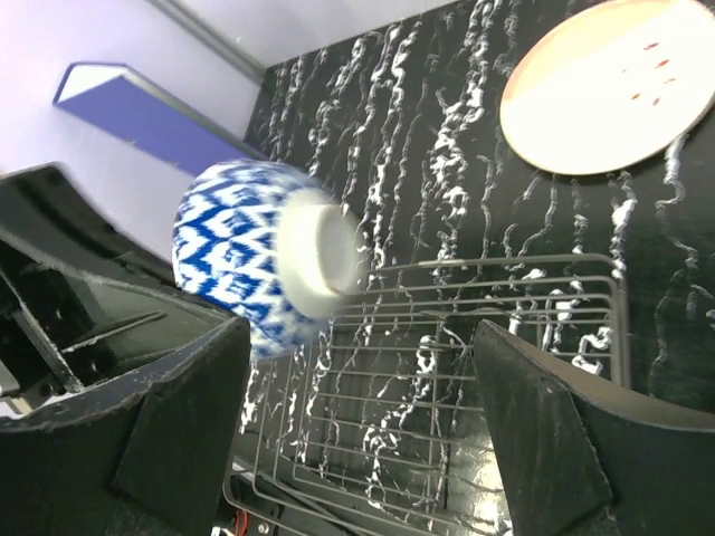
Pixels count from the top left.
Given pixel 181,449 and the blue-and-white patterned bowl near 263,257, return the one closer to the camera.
pixel 181,449
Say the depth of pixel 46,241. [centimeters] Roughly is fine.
18 cm
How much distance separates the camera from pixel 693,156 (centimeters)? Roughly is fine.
40 cm
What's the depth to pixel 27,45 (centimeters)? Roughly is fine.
65 cm
